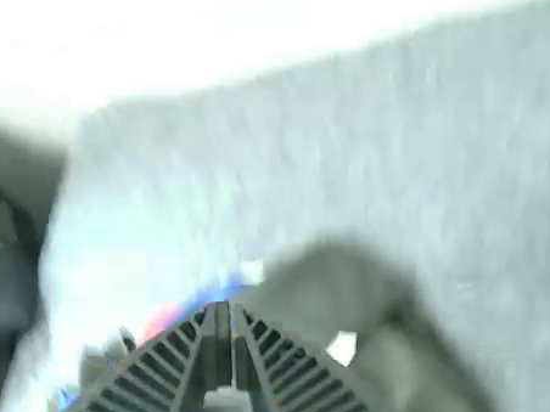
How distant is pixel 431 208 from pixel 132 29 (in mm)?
299

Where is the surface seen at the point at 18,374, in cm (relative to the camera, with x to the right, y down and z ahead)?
(-22.3, 14.7, 47.0)

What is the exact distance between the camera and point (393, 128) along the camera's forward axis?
1.389 ft

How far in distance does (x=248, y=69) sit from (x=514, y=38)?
0.742 ft

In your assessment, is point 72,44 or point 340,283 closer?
point 340,283

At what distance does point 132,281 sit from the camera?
46.5cm

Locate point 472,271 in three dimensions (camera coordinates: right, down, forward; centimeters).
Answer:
(12.5, 4.2, 35.0)

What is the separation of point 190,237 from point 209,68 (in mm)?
169

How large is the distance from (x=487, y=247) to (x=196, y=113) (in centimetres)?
29.1

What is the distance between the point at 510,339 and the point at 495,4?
261 mm

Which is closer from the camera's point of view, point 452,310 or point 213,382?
point 213,382

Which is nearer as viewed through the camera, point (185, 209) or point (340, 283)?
point (340, 283)

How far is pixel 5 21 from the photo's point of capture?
483mm

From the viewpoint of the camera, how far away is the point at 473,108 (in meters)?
0.402

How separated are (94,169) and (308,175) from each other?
0.771 feet

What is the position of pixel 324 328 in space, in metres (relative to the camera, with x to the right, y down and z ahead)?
(0.027, 0.067, 0.298)

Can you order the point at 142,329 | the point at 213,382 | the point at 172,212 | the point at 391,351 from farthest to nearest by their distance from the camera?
the point at 172,212, the point at 142,329, the point at 391,351, the point at 213,382

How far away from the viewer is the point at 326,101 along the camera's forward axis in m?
0.463

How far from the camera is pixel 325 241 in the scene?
37.4cm

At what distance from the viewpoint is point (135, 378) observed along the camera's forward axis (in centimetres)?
9.9

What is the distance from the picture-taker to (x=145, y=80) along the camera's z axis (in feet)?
1.780

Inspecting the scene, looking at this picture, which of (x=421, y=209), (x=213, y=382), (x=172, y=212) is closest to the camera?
(x=213, y=382)

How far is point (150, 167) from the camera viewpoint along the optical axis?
20.31 inches
